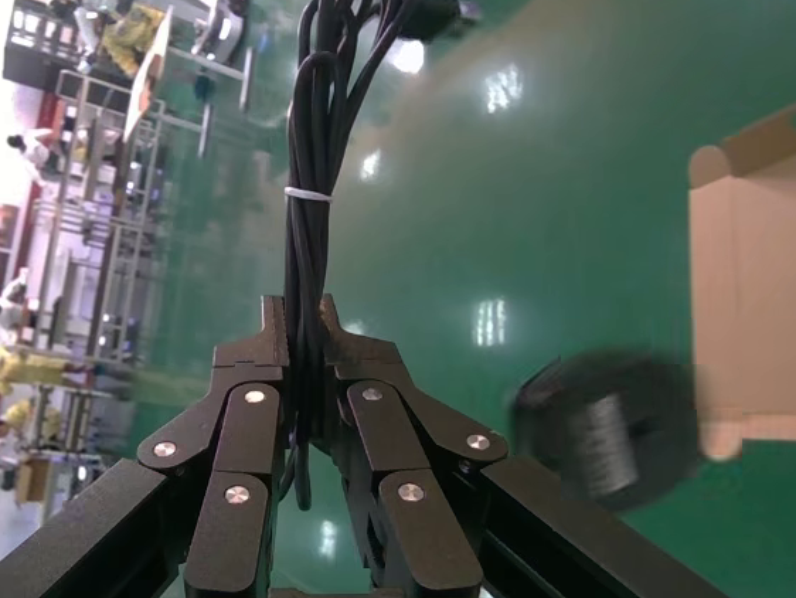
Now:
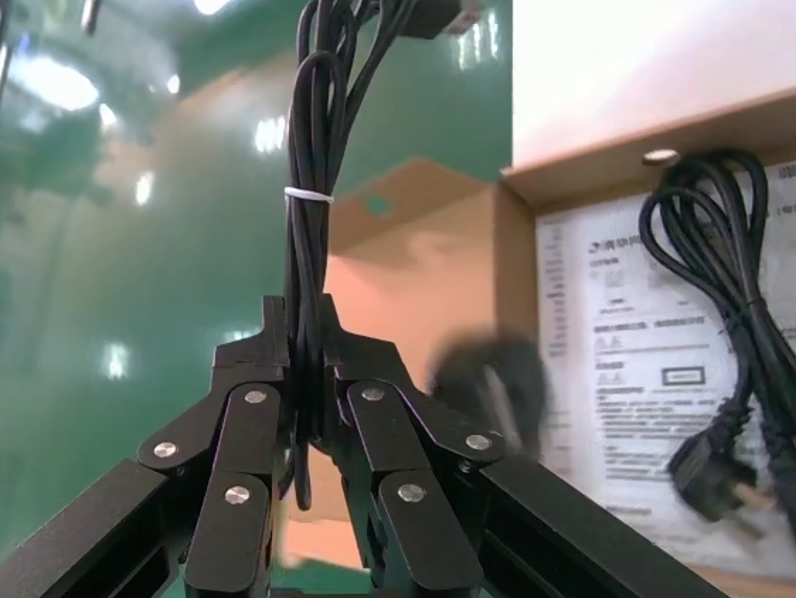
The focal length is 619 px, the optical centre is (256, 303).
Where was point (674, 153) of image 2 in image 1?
out of view
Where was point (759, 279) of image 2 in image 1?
out of view
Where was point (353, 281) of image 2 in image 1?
[770, 197]
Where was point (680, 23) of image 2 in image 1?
out of view
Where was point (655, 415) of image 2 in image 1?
out of view
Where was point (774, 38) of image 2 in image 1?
out of view
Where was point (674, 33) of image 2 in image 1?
out of view
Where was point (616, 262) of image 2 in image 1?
out of view
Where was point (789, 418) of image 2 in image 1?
out of view
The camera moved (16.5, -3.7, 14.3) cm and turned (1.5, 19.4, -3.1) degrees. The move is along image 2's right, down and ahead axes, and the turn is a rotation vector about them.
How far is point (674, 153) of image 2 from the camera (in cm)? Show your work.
Same point in image 1: out of view, so can't triangulate
Depth by eye ≈ 35.7 cm
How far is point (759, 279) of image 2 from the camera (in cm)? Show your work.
Same point in image 1: out of view, so can't triangulate
Depth by eye ≈ 33.5 cm
